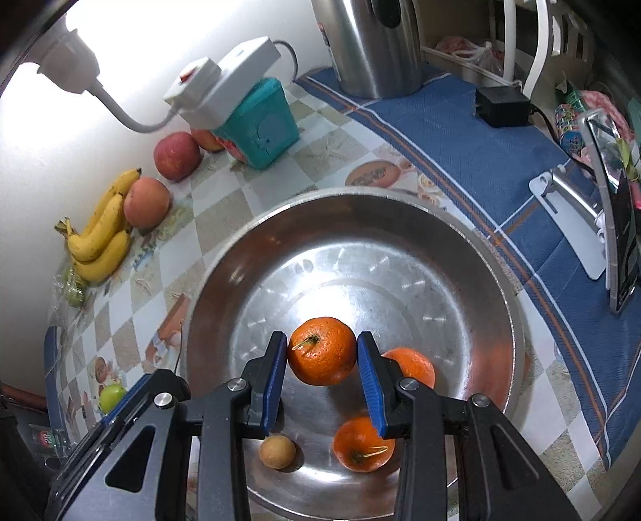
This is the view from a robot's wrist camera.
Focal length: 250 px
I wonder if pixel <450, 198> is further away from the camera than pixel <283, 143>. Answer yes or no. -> No
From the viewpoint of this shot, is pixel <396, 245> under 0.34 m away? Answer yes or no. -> Yes
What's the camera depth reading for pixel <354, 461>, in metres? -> Around 0.109 m
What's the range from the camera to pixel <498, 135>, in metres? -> Around 0.187 m
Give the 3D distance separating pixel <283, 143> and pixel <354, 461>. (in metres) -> Around 0.294 m
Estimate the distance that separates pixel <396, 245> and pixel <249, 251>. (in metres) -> Around 0.113 m
